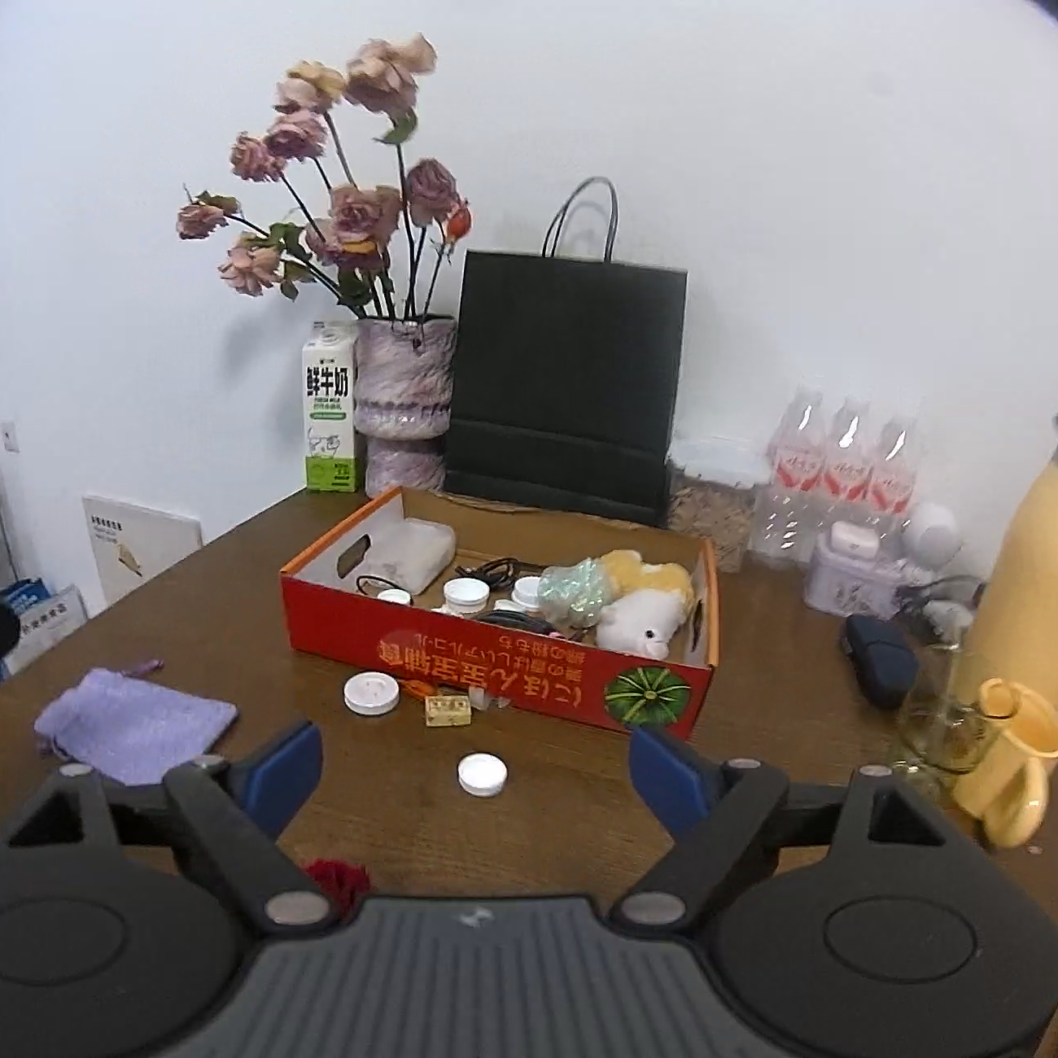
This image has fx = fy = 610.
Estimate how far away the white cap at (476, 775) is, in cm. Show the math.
Physical size ≈ 3.2 cm
Endpoints: (456, 775), (508, 775)
Apparent size = 508 - 456 = 52 px
Distance = focal length · physical size / apparent size = 610 · 3.2 / 52 = 37.5 cm
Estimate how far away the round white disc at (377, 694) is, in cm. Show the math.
Physical size ≈ 4.2 cm
Endpoints: (343, 694), (400, 694)
Apparent size = 400 - 343 = 57 px
Distance = focal length · physical size / apparent size = 610 · 4.2 / 57 = 44.9 cm
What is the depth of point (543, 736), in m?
0.416
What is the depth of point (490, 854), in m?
0.326
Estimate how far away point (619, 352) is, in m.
0.585
